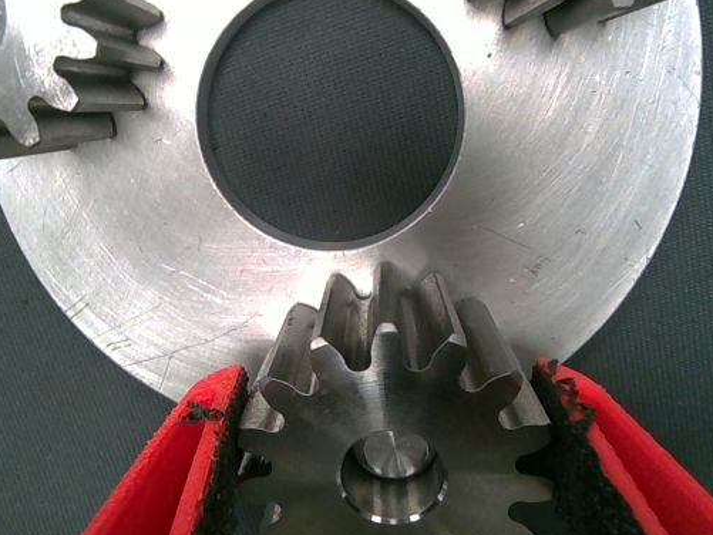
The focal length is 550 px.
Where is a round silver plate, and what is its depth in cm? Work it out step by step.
Location: (544, 224)
Edges: (71, 150), (690, 150)
Size in the image = 690 − 71 = 619 px
Physical size ≈ 12.0 cm
Distance = focal length × physical size / size in the image = 550 × 12.0 / 619 = 10.7 cm
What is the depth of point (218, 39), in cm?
10.3
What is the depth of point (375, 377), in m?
0.077
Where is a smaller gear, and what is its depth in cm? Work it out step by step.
Location: (393, 416)
Edges: (240, 432), (546, 422)
Size in the image = √((546 − 240)² + (432 − 422)²) = 306 px
Physical size ≈ 4.4 cm
Distance = focal length × physical size / size in the image = 550 × 4.4 / 306 = 7.9 cm
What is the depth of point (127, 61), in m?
0.089
